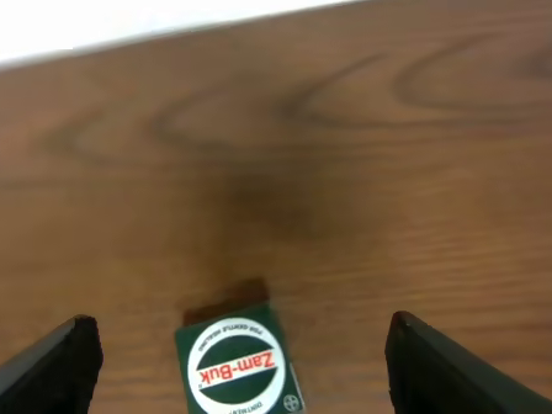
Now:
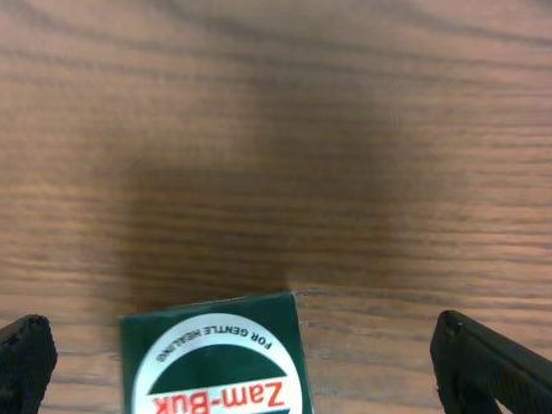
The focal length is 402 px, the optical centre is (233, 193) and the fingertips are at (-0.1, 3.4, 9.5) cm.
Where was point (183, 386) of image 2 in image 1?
[215, 363]
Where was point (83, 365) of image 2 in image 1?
[155, 370]
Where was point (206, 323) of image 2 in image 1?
[223, 324]
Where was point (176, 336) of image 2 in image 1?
[207, 335]
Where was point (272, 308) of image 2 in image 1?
[261, 311]
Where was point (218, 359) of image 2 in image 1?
[233, 344]
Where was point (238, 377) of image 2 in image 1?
[245, 353]
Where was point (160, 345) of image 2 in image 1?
[199, 342]
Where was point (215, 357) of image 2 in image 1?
[231, 343]
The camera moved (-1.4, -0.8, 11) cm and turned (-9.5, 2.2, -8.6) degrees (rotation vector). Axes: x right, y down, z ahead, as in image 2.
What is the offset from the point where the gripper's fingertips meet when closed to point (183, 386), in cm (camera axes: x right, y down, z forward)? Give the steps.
Match in image 1: (215, 363)
Lens distortion: small
Without the rotation = (215, 363) rotated by (9.5, -2.2, 8.6) degrees = (182, 284)
Disparity in y = 284 − 386 = -102 px
Pixels from centre = 284 − 193 = 91 px
Depth = (focal length × move down − pixels from centre × move ahead) ÷ disparity = (402 × (-0.8) − 91 × 11) ÷ (-102) = (-321.6 − 1001) ÷ (-102) = -1322.6 ÷ (-102) = 13.0 cm
Right of the camera = (x − centre x) × depth ÷ focal length = (183 − 233) × 13.0 ÷ 402 = -1.6 cm
Down from the camera = (y − centre y) × depth ÷ focal length = (386 − 193) × 13.0 ÷ 402 = 6.2 cm
Offset = (right, down, depth) − fingertips = (-1.6, 6.2, 13.0) − (-0.1, 3.4, 9.5) = (-1.5, 2.8, 3.5) cm
Between the fingers? no
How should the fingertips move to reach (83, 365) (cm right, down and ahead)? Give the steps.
Match in image 1: (155, 370)
Lens distortion: small
Without the rotation = (155, 370) rotated by (9.5, -2.2, 8.6) degrees = (124, 283)
Disparity in y = 283 − 365 = -82 px
Pixels from centre = 283 − 193 = 90 px
Depth = (focal length × move down − pixels from centre × move ahead) ÷ disparity = (402 × (-0.8) − 90 × 11) ÷ (-82) = (-321.6 − 990) ÷ (-82) = -1311.6 ÷ (-82) = 16.0 cm
Right of the camera = (x − centre x) × depth ÷ focal length = (83 − 233) × 16.0 ÷ 402 = -6.0 cm
Down from the camera = (y − centre y) × depth ÷ focal length = (365 − 193) × 16.0 ÷ 402 = 6.8 cm
Offset = (right, down, depth) − fingertips = (-6.0, 6.8, 16.0) − (-0.1, 3.4, 9.5) = (-5.9, 3.4, 6.5) cm
Between the fingers? no
